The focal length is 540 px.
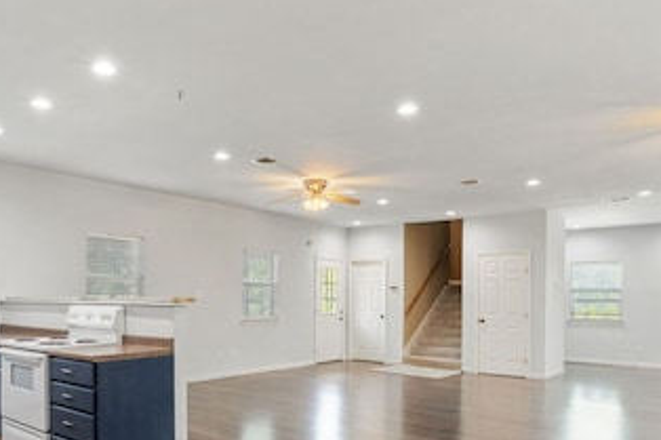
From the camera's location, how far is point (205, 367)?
25.7 feet

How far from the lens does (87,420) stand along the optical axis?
3.27 m

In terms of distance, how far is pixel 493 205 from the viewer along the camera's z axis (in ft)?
29.2

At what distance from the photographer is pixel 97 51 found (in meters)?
3.22

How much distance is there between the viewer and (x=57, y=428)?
3.43 m

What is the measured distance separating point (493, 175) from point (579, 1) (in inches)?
153

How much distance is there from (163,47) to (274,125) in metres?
1.57

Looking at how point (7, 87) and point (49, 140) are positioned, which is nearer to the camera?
point (7, 87)

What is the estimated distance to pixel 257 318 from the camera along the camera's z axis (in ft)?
29.0

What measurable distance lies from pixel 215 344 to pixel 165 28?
5.91 meters

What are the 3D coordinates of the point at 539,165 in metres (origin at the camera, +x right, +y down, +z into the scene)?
(2.16, -0.52, 6.24)

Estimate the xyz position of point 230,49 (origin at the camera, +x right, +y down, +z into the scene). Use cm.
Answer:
(-61, -98, 327)

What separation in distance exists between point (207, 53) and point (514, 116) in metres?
2.55

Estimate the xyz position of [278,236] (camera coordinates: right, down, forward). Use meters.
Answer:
(-0.96, 0.34, 9.44)

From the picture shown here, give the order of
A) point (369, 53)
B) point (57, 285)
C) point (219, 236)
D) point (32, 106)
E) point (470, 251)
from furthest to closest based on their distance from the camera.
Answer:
point (470, 251)
point (219, 236)
point (57, 285)
point (32, 106)
point (369, 53)

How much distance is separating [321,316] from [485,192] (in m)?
4.05

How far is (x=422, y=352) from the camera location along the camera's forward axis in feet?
35.5

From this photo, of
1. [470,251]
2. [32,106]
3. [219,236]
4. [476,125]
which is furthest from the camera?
[470,251]

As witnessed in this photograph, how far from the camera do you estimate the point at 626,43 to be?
3.43 metres

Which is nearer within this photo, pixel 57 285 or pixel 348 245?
pixel 57 285

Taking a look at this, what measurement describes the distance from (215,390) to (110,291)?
194 cm

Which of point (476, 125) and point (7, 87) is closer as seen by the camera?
point (7, 87)

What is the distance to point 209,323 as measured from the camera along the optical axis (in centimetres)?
793
